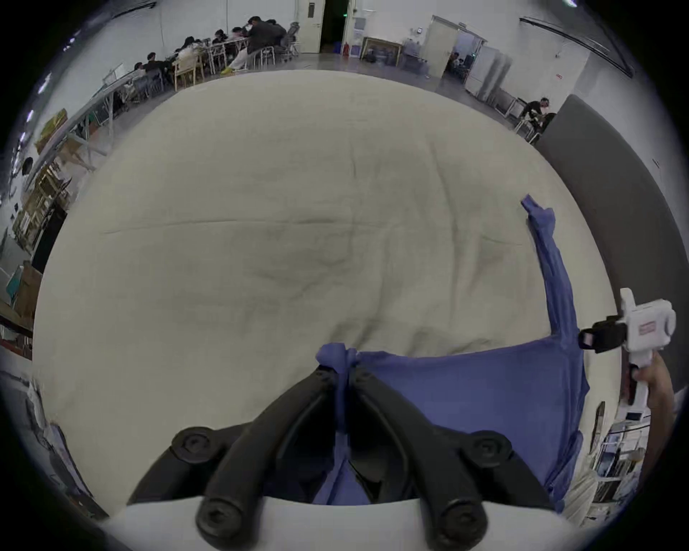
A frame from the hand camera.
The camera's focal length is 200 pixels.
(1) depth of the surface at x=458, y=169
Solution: Approx. 30.3cm
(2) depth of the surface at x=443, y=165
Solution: Approx. 29.8cm
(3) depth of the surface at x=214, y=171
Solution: Approx. 23.3cm
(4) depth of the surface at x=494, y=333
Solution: Approx. 19.0cm
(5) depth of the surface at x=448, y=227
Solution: Approx. 23.7cm
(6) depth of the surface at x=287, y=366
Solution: Approx. 15.5cm
